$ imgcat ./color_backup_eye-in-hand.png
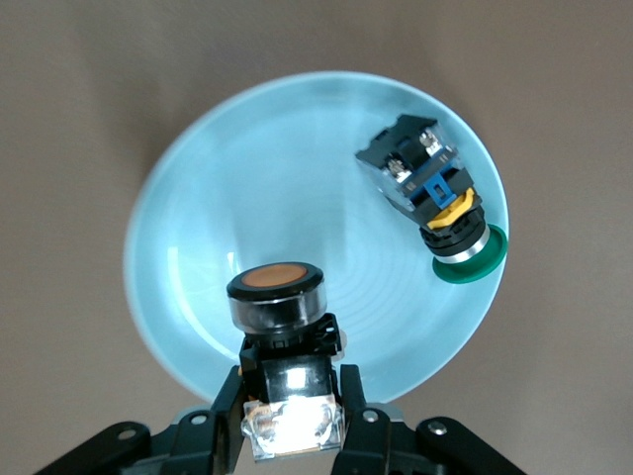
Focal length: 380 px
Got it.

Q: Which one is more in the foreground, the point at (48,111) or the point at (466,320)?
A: The point at (48,111)
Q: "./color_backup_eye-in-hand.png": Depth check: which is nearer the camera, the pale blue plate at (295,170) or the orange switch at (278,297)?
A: The orange switch
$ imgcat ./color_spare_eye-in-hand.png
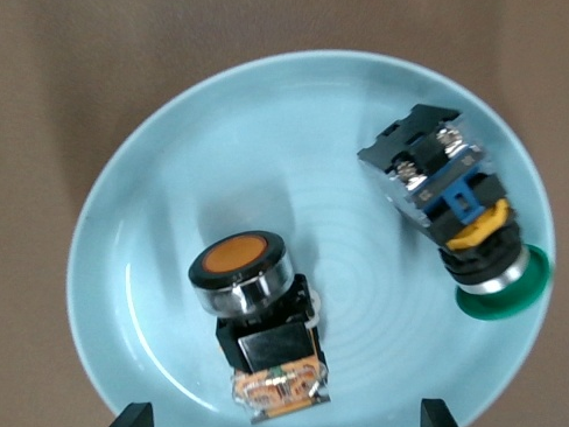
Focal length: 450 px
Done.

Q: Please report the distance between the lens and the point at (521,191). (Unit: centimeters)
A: Approximately 16.5 cm
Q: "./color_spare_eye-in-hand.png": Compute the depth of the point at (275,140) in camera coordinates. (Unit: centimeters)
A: Approximately 16.5 cm
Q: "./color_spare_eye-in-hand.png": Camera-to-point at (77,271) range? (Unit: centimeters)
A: Approximately 15.9 cm
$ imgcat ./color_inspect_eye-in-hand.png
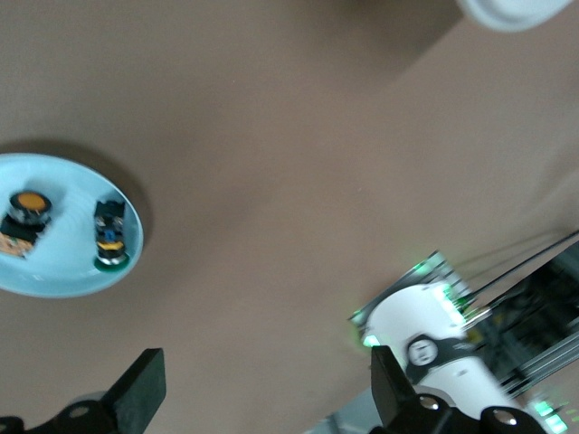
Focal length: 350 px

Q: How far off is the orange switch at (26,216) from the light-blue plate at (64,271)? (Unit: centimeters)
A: Approximately 10.7 cm
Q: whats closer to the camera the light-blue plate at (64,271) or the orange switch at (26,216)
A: The orange switch
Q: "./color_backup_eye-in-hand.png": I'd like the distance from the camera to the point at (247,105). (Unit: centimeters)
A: Approximately 15.2 cm
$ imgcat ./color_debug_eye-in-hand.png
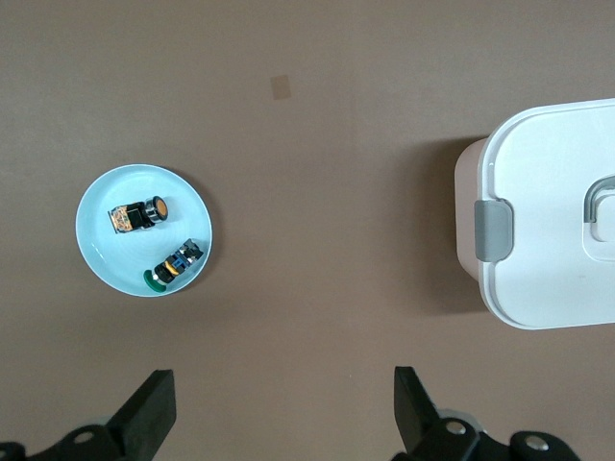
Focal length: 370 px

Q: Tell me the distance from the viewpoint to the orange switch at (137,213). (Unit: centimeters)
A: Approximately 49.0 cm
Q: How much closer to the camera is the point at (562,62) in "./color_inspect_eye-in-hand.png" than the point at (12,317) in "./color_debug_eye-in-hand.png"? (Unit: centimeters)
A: 9.9 cm
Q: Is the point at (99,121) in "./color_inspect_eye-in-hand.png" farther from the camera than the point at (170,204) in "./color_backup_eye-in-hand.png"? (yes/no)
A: Yes
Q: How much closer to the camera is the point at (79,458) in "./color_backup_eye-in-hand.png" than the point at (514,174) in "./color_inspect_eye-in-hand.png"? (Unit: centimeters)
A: 43.8 cm
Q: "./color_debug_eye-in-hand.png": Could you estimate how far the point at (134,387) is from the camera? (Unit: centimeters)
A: Approximately 56.8 cm
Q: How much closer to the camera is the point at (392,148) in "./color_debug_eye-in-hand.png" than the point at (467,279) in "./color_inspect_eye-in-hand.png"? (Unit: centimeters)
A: 14.8 cm
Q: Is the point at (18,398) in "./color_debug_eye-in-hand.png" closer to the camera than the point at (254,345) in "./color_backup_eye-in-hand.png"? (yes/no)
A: No
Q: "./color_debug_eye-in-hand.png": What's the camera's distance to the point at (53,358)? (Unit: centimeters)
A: Approximately 55.7 cm
